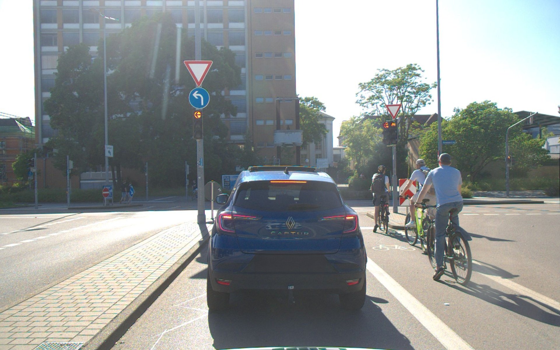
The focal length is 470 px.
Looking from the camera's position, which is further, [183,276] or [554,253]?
[554,253]

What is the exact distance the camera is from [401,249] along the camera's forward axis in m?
9.63

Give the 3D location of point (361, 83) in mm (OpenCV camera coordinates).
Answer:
(11261, -12343, 68687)

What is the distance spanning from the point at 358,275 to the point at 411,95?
62556 mm

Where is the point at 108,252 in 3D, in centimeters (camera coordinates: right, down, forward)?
(-351, 153, 936)

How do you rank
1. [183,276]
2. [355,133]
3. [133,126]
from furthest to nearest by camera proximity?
[355,133] > [133,126] > [183,276]

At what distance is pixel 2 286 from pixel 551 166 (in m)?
61.7

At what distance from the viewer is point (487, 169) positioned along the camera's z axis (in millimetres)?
54259

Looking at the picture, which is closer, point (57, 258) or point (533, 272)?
point (533, 272)

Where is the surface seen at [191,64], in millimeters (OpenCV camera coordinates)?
(-2731, -2987, 13750)

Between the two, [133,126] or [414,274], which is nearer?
[414,274]

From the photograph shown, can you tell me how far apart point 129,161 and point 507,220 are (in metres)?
42.5

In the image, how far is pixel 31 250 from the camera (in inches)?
401

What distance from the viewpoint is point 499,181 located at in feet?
149

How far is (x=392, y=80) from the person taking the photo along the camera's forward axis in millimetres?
67953

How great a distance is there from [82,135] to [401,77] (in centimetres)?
4247

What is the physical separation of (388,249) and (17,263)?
7016 mm

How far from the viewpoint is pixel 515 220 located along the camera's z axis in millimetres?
14938

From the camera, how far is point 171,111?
164 feet

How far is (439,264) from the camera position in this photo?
702 centimetres

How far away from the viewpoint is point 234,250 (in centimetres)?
482

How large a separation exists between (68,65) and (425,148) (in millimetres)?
38022

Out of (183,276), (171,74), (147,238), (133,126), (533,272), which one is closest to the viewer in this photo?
(183,276)
